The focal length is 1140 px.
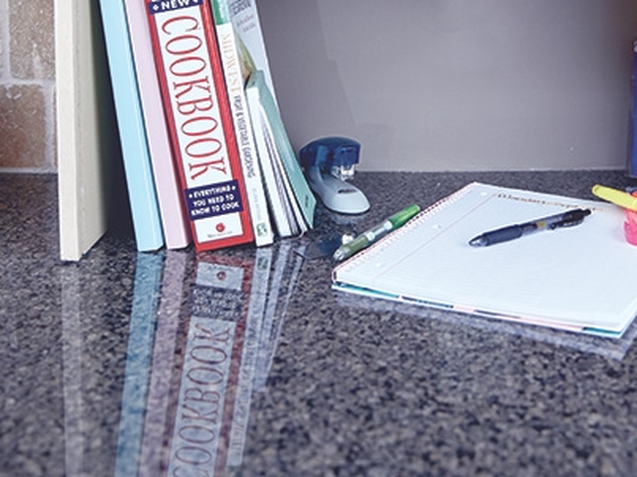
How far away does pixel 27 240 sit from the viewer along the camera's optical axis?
3.64 ft

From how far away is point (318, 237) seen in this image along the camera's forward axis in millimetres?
1112

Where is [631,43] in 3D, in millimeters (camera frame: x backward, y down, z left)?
(-1296, -223, -358)

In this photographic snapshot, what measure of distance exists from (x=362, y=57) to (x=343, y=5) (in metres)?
0.06

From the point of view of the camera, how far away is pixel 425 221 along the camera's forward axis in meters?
1.09

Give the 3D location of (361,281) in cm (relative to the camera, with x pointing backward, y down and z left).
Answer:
(-95, 4, -4)

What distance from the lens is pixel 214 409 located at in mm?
723

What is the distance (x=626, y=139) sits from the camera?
1.31 metres

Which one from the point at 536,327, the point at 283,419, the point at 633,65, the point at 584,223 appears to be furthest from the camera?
the point at 633,65

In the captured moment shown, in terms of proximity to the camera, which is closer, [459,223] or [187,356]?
[187,356]

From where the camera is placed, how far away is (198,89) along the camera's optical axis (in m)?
1.04

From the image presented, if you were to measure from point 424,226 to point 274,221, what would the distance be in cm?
15

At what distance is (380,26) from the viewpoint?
1.30 meters

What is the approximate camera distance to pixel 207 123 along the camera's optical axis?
105cm

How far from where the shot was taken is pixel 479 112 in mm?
1319

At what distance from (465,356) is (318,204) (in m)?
0.46

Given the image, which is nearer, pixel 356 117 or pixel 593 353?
pixel 593 353

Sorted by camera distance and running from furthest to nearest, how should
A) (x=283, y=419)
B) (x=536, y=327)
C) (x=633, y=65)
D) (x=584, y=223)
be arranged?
(x=633, y=65), (x=584, y=223), (x=536, y=327), (x=283, y=419)

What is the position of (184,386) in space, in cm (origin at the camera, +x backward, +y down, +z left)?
(-76, 10, 9)

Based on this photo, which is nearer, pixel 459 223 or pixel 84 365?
pixel 84 365

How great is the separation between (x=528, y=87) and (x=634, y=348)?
57cm

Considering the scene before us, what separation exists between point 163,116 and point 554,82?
1.60 feet

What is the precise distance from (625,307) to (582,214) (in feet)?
0.80
